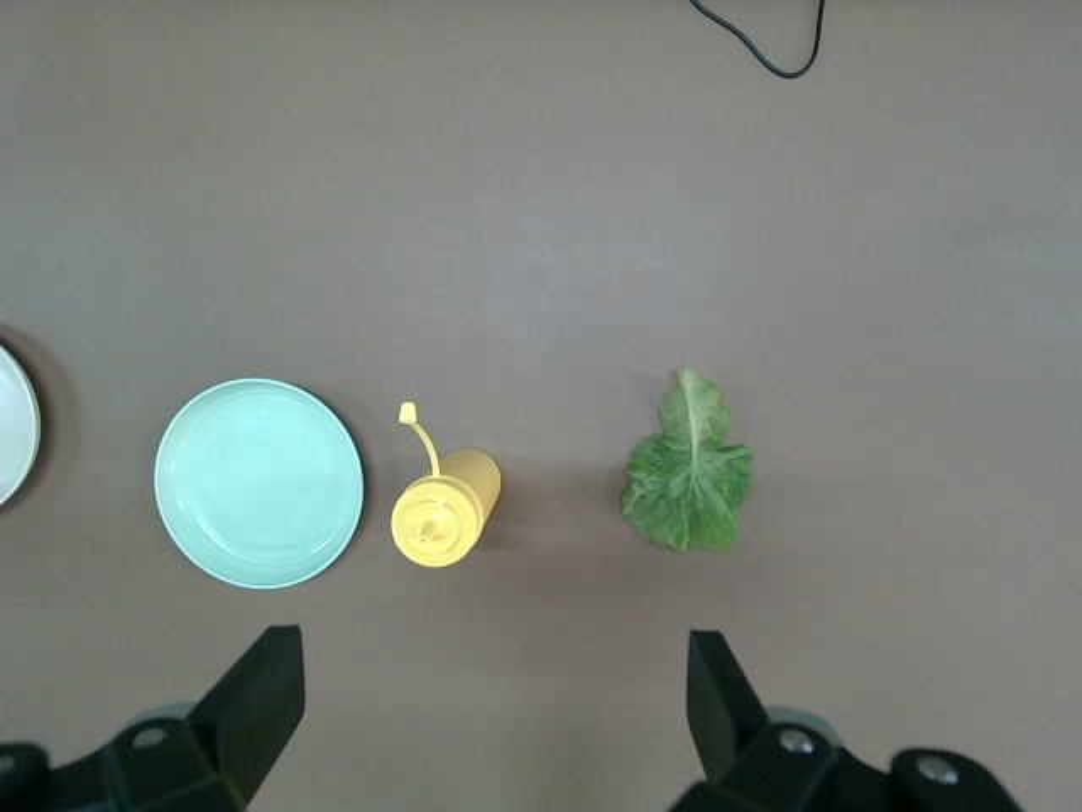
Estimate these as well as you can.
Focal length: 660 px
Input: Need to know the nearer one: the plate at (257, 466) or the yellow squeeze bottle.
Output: yellow squeeze bottle
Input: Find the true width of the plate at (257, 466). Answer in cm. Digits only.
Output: 19.7
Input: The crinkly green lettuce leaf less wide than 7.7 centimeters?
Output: no
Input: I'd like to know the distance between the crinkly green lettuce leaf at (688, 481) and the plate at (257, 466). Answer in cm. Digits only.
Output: 40.6
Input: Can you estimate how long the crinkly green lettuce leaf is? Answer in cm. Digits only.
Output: 15.6
